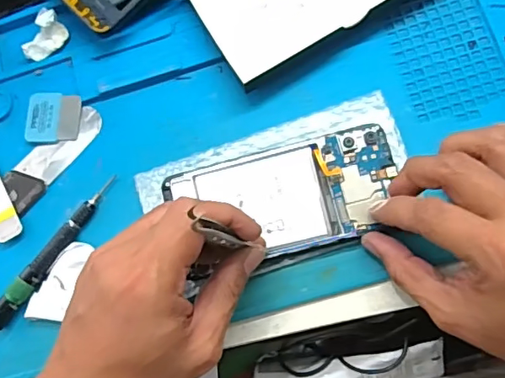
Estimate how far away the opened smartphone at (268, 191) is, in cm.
34.2
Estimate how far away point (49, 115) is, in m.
0.381
